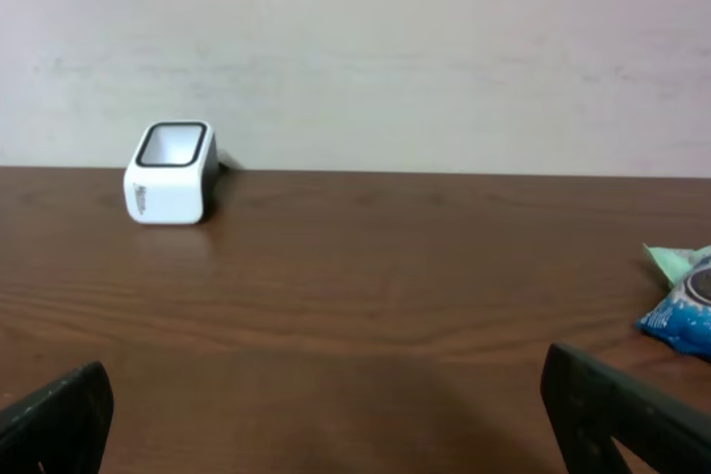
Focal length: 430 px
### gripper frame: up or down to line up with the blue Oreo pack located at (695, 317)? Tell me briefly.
Move the gripper down.

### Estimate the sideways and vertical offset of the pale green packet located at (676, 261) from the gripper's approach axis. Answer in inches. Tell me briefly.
You'd move 12.5 in right and 4.1 in down.

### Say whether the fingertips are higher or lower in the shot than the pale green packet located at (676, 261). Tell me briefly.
The fingertips are lower in the shot.

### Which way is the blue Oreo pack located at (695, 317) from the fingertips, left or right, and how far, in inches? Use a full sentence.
The left-right offset of the blue Oreo pack located at (695, 317) with respect to the end effector is 10.9 in right.

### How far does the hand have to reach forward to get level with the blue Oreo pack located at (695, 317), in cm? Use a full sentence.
The forward distance from the fingertips along the approach axis to the blue Oreo pack located at (695, 317) is 18.8 cm.

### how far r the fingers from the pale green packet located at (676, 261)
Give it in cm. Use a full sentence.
Right now, the pale green packet located at (676, 261) is 42.3 cm from the gripper tips.

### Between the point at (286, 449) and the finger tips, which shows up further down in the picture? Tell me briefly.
In the picture, the point at (286, 449) appears further down.

